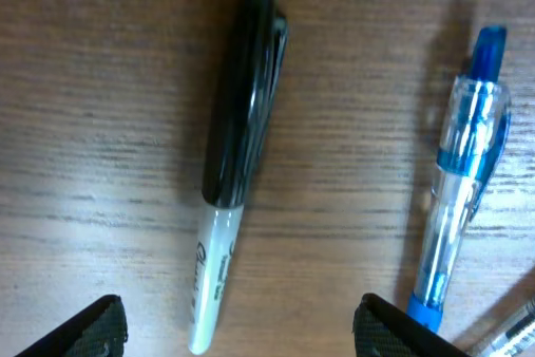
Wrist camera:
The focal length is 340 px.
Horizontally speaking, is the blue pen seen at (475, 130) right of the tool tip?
yep
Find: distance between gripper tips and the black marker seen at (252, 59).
roughly 6.6cm
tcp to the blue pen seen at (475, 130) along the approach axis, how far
roughly 0.7cm
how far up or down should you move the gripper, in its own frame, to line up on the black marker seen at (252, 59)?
up by 6.5cm
